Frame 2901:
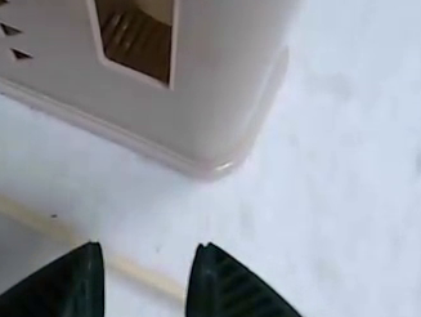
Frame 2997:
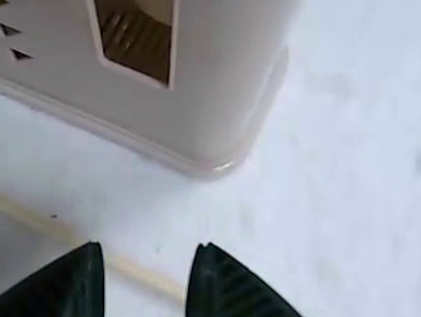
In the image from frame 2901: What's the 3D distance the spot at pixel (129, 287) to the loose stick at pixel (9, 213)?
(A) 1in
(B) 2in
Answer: B
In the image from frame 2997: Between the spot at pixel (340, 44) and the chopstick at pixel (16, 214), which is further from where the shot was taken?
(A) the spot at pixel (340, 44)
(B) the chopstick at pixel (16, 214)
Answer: A
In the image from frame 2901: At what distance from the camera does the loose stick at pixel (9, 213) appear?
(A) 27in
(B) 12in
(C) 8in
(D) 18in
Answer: C
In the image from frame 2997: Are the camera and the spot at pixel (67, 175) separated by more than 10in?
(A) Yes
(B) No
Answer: B
